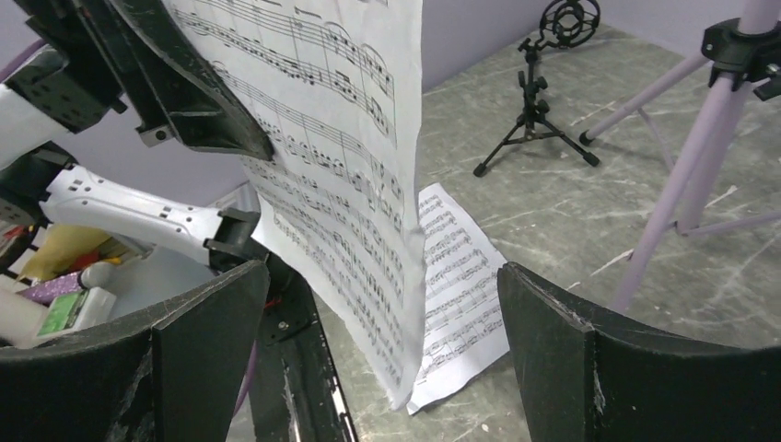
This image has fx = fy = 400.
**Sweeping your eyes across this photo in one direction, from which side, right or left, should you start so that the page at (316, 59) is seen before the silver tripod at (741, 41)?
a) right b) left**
b

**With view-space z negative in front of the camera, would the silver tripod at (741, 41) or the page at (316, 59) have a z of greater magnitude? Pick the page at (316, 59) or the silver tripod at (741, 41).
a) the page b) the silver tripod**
b

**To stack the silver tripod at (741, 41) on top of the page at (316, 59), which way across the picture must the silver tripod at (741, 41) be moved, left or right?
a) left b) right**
a

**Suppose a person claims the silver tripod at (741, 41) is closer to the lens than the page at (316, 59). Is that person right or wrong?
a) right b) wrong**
b

